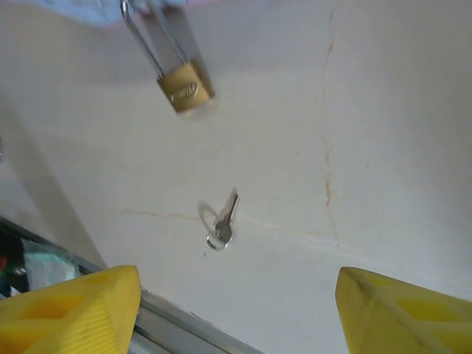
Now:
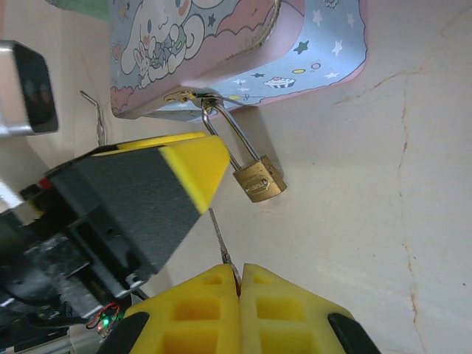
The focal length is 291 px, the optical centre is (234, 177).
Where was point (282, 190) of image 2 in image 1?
[210, 96]
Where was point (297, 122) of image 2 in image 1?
[227, 25]
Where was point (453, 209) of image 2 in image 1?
[365, 104]
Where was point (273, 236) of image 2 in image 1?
[198, 148]
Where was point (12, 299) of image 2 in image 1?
out of view
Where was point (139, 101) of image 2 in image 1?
out of view
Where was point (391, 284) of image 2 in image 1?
[310, 176]
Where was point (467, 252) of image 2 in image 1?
[371, 139]
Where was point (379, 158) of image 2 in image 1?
[307, 60]
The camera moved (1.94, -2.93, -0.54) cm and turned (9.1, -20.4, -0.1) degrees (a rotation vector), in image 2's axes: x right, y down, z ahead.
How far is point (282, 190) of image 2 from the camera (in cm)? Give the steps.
Match in image 1: (210, 96)
Lens distortion: small
With the camera's turn undone = (210, 96) rotated by (-9.1, 20.4, 0.1) degrees = (315, 143)
Parallax in y = 143 − 190 = -47 px
Pixels from centre = 143 − 177 = -34 px
Depth = (focal length × move down − pixels from centre × move ahead) ÷ parallax = (291 × (-2.93) − (-34) × (-0.54)) ÷ (-47) = (-852.63 − 18.36) ÷ (-47) = -870.99 ÷ (-47) = 18.5 cm
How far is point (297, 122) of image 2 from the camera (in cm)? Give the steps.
Match in image 1: (227, 25)
Lens distortion: small
With the camera's turn undone = (227, 25) rotated by (-9.1, 20.4, 0.1) degrees = (332, 74)
Parallax in y = 74 − 122 = -48 px
Pixels from centre = 74 − 177 = -103 px
Depth = (focal length × move down − pixels from centre × move ahead) ÷ parallax = (291 × (-2.93) − (-103) × (-0.54)) ÷ (-48) = (-852.63 − 55.62) ÷ (-48) = -908.25 ÷ (-48) = 18.9 cm
